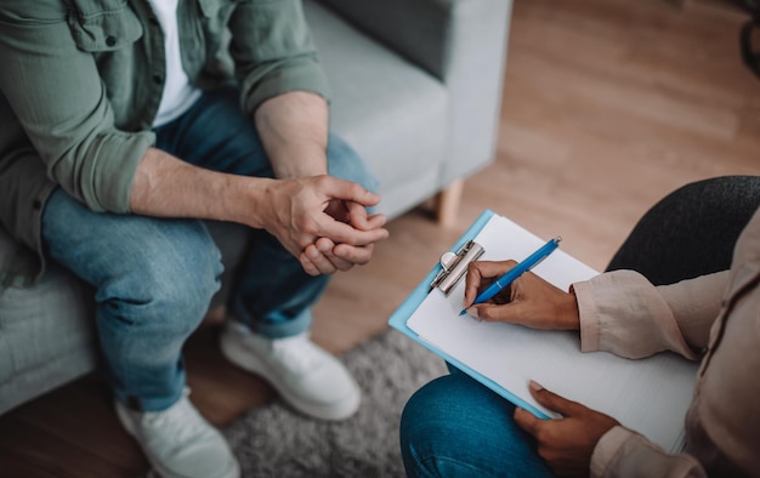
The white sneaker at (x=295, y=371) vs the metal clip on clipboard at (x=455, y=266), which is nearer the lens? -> The metal clip on clipboard
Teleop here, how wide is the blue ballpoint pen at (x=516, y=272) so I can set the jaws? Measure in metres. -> Approximately 0.01 m
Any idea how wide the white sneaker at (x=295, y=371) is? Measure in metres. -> Approximately 0.09 m
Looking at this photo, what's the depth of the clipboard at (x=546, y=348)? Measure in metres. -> Approximately 1.21 m
